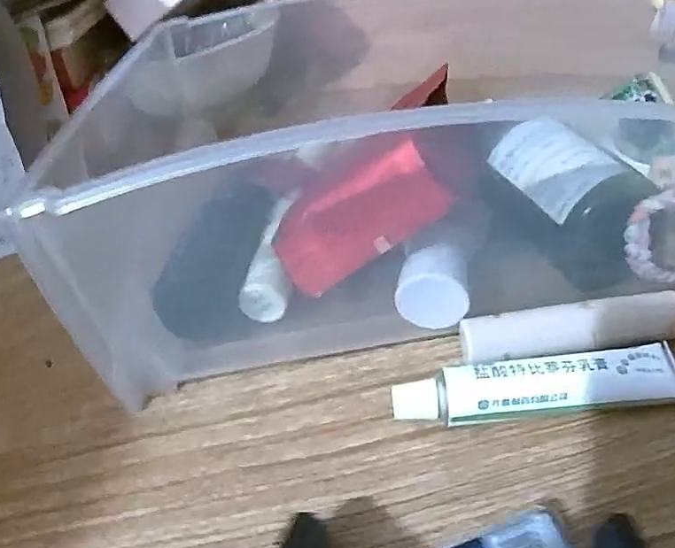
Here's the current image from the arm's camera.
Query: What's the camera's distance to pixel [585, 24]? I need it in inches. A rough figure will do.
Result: 9
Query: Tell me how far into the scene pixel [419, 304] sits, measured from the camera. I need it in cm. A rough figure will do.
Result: 15
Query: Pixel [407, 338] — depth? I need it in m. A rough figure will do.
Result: 0.16
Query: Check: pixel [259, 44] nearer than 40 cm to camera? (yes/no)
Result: yes
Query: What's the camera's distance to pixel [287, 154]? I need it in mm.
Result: 113
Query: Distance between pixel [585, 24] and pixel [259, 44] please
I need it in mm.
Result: 157
